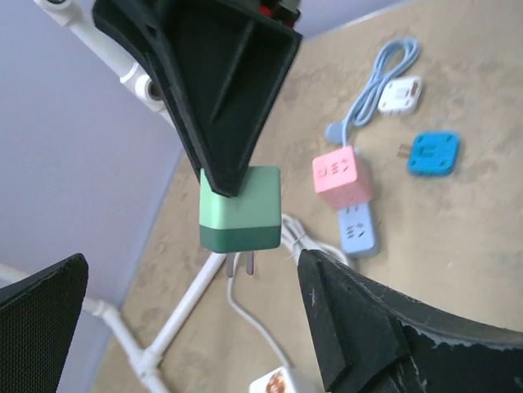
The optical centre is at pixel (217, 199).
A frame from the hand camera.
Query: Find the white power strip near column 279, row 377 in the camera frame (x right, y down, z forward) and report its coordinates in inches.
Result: 2.7, 7.7, 15.1
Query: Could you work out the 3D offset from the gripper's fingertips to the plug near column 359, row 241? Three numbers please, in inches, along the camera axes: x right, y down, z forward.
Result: 7.9, 1.2, 12.7
